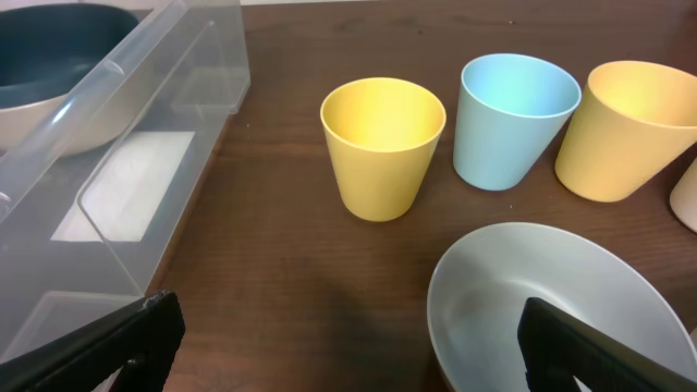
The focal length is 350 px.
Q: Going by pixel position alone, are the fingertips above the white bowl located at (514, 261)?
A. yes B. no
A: B.
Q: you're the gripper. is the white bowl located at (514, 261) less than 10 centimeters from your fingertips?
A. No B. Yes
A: A.
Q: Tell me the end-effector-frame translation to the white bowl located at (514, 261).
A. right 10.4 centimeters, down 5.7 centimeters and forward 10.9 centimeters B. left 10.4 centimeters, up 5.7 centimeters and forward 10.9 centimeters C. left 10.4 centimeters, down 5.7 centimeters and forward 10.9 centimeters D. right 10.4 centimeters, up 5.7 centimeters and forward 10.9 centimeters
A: A.
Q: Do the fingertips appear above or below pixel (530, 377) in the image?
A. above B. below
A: A.
